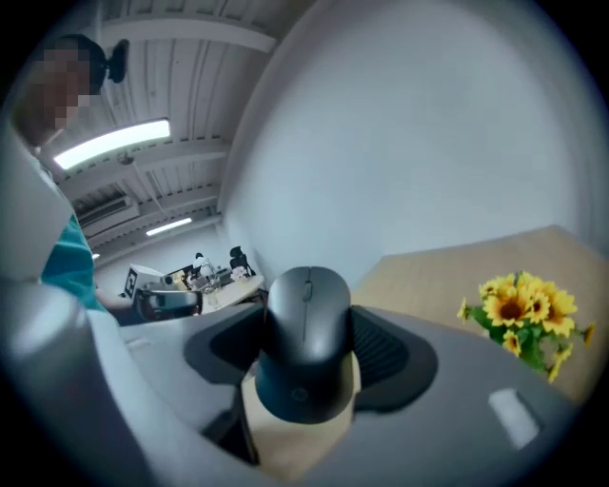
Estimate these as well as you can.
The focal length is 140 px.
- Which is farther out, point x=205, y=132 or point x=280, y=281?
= point x=205, y=132
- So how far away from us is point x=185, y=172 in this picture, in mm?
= 2228
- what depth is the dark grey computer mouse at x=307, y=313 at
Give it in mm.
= 81
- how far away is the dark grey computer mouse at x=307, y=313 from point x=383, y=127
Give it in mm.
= 925
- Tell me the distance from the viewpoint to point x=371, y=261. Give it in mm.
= 934
